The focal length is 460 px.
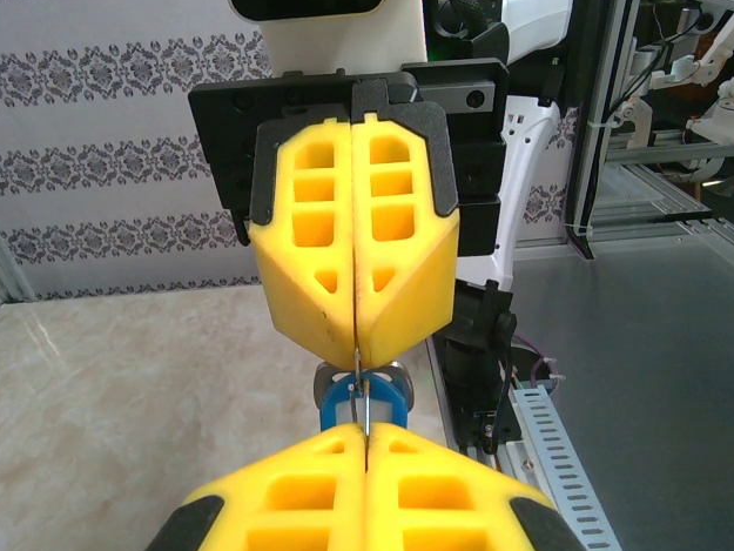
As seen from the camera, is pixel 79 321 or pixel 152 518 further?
pixel 79 321

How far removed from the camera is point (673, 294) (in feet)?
2.235

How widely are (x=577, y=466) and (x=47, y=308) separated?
0.828 meters

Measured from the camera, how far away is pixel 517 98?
1.490 feet

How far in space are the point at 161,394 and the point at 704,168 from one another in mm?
1516

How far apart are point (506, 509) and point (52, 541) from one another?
0.544 m

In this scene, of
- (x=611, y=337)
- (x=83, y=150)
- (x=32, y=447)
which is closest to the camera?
(x=32, y=447)

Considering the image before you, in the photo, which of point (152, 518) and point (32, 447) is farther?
point (32, 447)

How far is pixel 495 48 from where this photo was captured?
0.262 meters

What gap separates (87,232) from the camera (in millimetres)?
801

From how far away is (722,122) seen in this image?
1095 mm

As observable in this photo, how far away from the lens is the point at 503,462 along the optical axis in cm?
47.5

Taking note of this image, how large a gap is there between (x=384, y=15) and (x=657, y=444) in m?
0.518

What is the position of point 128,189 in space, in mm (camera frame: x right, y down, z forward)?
(-396, -142, 760)

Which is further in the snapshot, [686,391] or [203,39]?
[203,39]

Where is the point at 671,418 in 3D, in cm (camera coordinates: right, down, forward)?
(33.4, 15.7, 50.4)

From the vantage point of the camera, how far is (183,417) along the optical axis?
1.819ft

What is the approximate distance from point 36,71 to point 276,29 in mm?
715

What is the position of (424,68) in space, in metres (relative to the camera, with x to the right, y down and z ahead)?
(0.019, -0.067, 0.149)

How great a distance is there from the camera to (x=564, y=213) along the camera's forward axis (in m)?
0.800

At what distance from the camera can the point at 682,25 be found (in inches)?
28.05

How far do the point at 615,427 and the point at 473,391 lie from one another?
15.4 centimetres

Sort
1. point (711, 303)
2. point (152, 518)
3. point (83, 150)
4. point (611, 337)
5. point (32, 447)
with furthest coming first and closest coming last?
point (83, 150) → point (711, 303) → point (611, 337) → point (32, 447) → point (152, 518)
